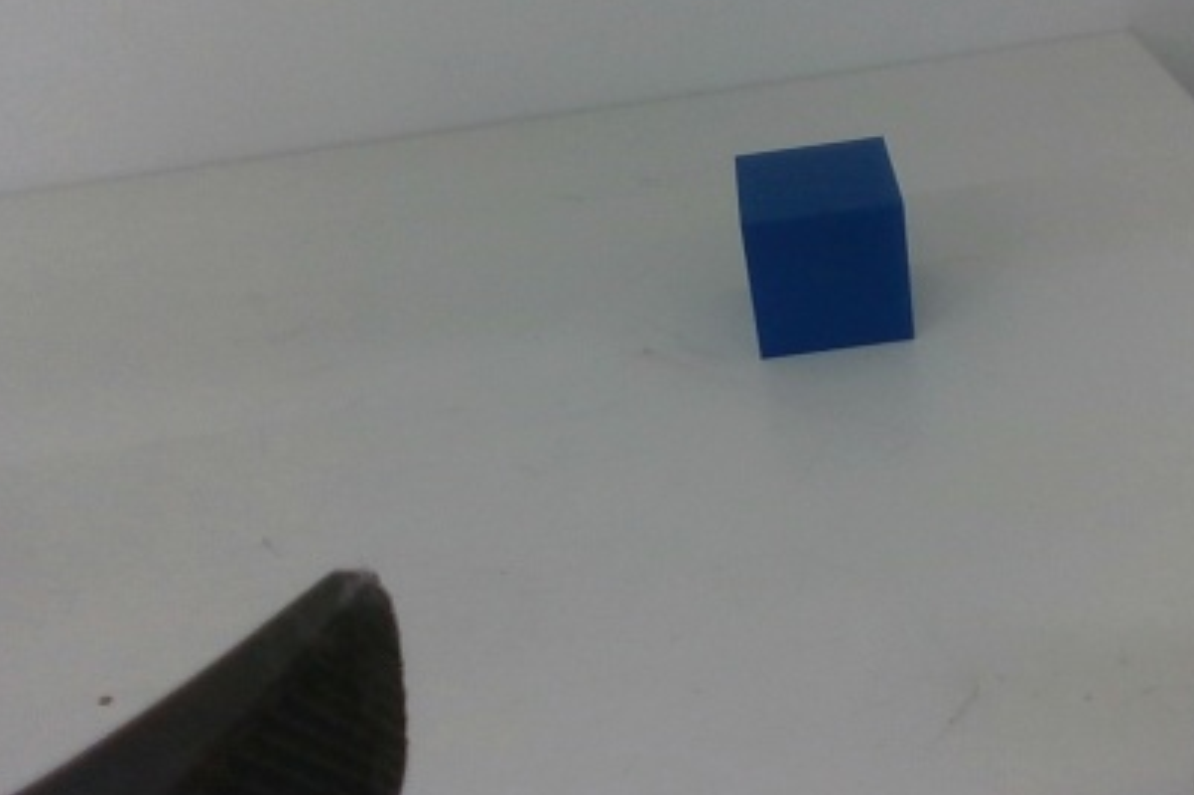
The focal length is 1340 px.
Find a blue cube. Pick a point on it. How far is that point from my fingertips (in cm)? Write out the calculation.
Where the fingertips would meet: pixel (814, 659), depth ≈ 11.9 cm
Blue cube: pixel (820, 200), depth ≈ 41.6 cm
Ahead = object depth − fingertip depth = 41.6 − 11.9 = 29.7 cm
Right of the fingertips ≈ 1.8 cm
Down from the fingertips ≈ -6.2 cm
Straight-line distance = √(ahead² + right² + down²) = √(29.7² + 1.8² + (-6.2)²) = 30.4 cm
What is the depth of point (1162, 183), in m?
0.508
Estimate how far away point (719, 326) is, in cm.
46.1
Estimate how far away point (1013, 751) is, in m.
0.294
